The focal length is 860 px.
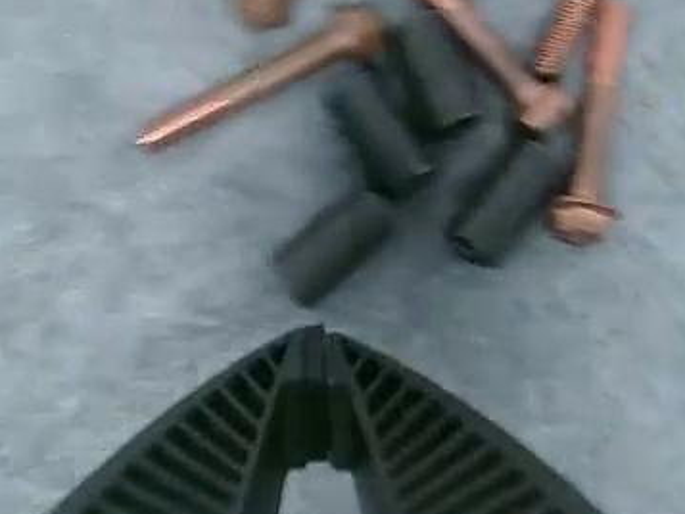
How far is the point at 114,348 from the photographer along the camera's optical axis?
0.245 m

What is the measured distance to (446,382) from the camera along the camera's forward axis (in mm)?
243

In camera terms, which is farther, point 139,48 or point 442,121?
point 139,48

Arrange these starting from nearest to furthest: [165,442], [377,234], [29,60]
[165,442] → [377,234] → [29,60]

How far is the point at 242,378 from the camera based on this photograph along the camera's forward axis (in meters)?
0.120

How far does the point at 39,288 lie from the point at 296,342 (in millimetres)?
143

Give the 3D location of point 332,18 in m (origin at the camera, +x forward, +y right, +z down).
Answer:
(0.255, -0.003, -0.071)

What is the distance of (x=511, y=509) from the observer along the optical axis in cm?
9.1

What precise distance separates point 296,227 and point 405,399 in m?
0.141

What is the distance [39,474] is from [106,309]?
0.152 ft

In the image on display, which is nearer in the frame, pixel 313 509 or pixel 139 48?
pixel 313 509

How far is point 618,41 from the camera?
25.0 centimetres

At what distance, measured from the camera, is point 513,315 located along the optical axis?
0.805ft

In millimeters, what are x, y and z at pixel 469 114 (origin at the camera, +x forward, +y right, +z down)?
(237, 35, -40)

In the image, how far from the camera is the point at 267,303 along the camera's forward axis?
246 millimetres

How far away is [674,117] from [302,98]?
0.112 m

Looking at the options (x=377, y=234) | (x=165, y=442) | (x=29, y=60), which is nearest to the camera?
(x=165, y=442)

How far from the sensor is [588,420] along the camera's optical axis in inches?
9.49

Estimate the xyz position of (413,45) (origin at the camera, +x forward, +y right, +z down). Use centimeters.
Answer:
(24.2, 2.0, -6.0)

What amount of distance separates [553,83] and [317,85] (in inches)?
2.79

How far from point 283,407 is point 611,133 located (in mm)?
171

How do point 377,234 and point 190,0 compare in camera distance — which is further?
point 190,0

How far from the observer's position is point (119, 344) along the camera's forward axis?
0.245m
